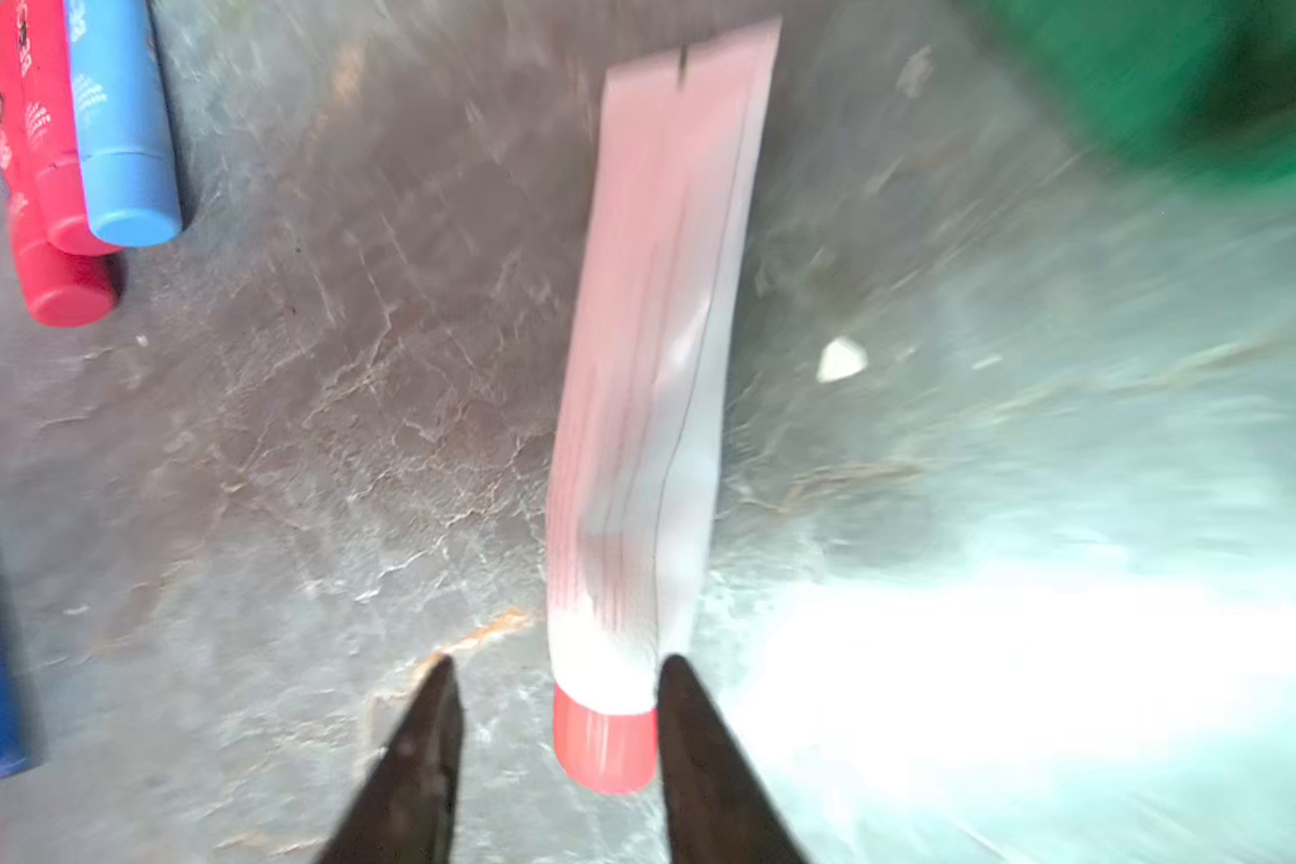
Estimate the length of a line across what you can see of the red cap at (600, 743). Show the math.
True span ≈ 1.7 cm
Edge pixels: (590, 788), (608, 715)
Span in pixels = √((608 - 590)² + (788 - 715)²) = 75 px
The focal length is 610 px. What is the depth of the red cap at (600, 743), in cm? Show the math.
Depth = focal length · true span / span in pixels = 610 · 1.7 / 75 = 13.8 cm
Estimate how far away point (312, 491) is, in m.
0.217
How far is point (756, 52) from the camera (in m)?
0.129
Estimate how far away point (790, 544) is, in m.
0.147
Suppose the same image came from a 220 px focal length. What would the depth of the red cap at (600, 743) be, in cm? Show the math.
Depth = focal length · true span / span in pixels = 220 · 1.7 / 75 = 5.0 cm
